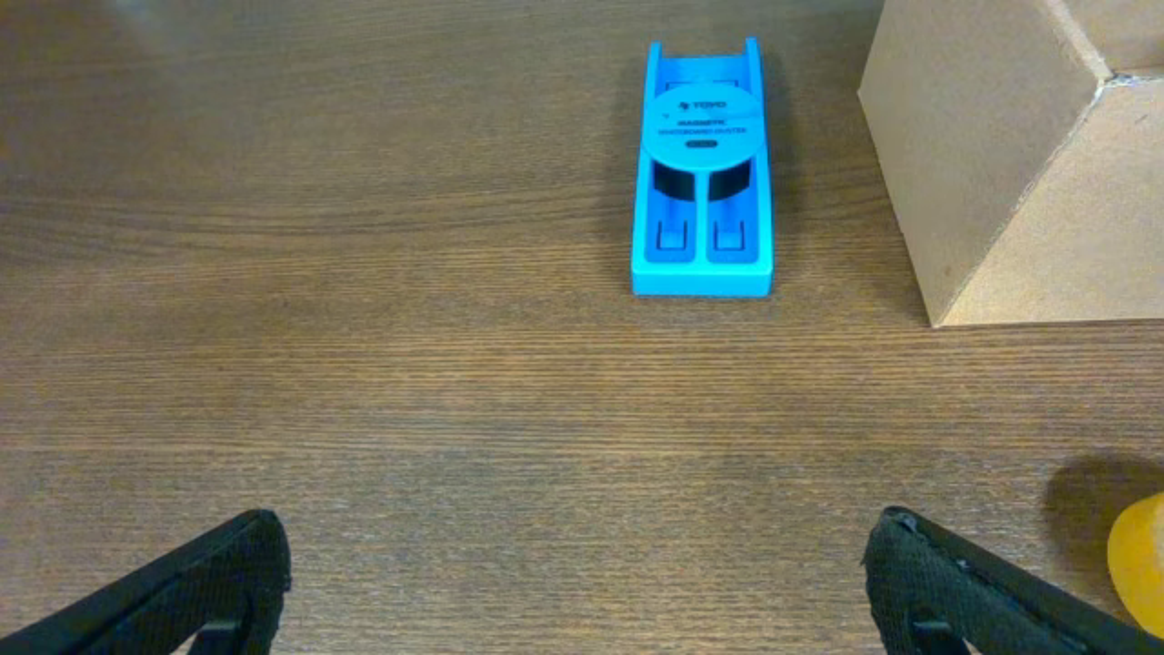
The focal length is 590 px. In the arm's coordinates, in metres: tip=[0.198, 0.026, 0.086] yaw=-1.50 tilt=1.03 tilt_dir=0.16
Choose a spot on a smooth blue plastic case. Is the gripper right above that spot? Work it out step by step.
Smooth blue plastic case: pixel (704, 230)
Where the gripper would land: (627, 614)
Error right in the picture ≈ 0.036 m
Error up in the picture ≈ 0.130 m
Picture right, in the arm's axes = (cos(yaw), sin(yaw)) = (cos(-1.50), sin(-1.50)) = (0.071, -0.997)
Picture up, in the arm's axes = (-sin(yaw), cos(yaw)) = (0.997, 0.071)
Move = error right × picture right + error up × picture up = 0.036 × (0.071, -0.997) + 0.130 × (0.997, 0.071) = (0.132, -0.027) m
Target = tip + move = (0.198, 0.026) + (0.132, -0.027) = (0.330, -0.001) m
Length of the move = √(0.132² + (-0.027)²) = 0.135 m
Lined up (within 0.02 m)? 0.135 ≥ 0.02, so no
